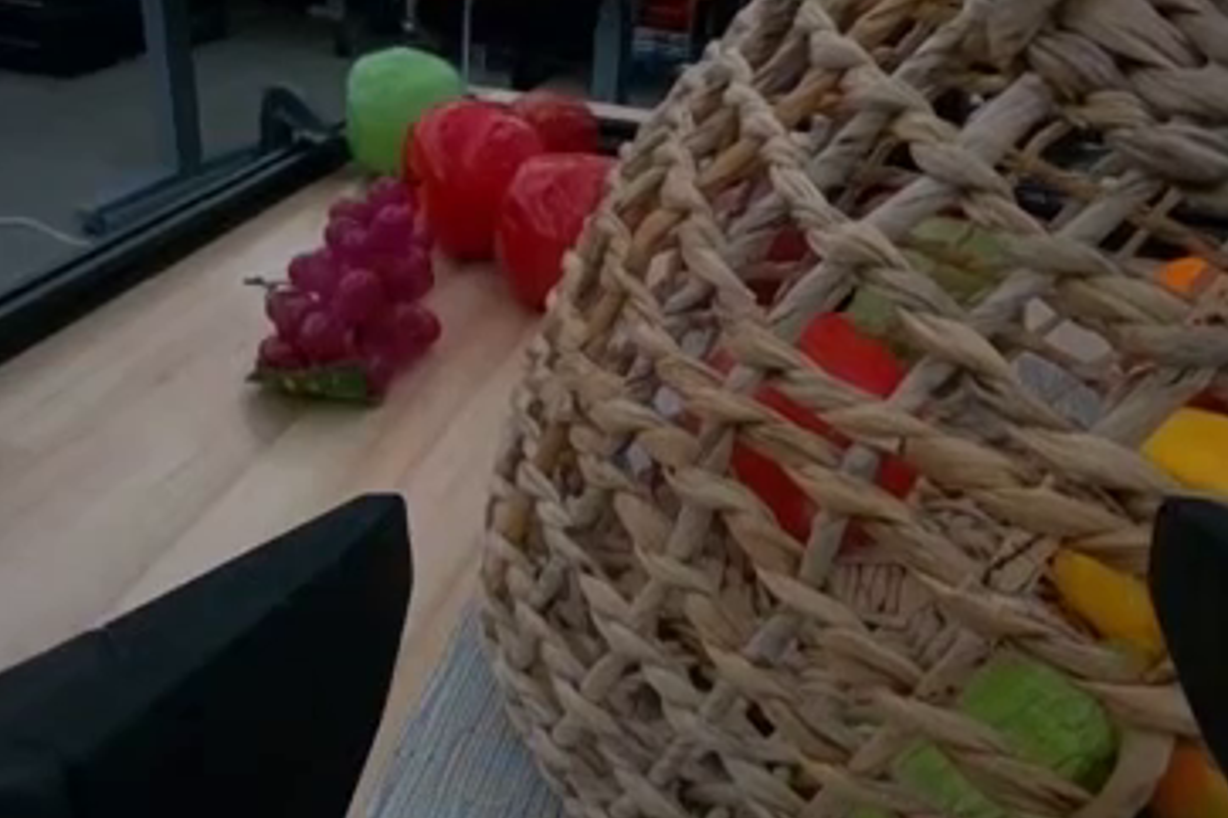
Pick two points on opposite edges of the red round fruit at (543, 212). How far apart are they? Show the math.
True span ≈ 6.8 cm
Opposite edges: (508, 279), (574, 157)
Span in the image = √((574 − 508)² + (279 − 157)²) = 139 px
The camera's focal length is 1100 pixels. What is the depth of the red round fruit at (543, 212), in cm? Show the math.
Distance = focal length × true span / span in the image = 1100 × 6.8 / 139 = 53.8 cm
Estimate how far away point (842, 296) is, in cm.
16.4
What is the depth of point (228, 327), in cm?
49.7
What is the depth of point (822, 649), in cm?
17.1
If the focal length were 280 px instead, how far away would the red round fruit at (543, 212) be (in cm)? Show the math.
Distance = focal length × true span / span in the image = 280 × 6.8 / 139 = 13.7 cm
